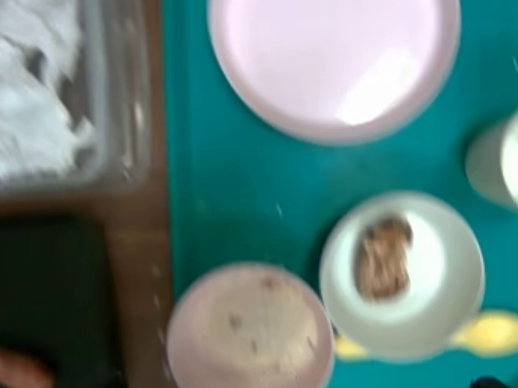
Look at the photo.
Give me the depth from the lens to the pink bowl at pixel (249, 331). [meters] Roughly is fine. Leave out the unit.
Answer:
0.39
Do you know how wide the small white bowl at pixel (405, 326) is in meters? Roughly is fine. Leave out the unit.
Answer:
0.12
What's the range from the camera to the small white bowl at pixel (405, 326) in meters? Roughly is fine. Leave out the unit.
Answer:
0.39
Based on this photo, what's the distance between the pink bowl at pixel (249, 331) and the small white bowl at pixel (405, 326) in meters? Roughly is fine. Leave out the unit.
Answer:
0.12
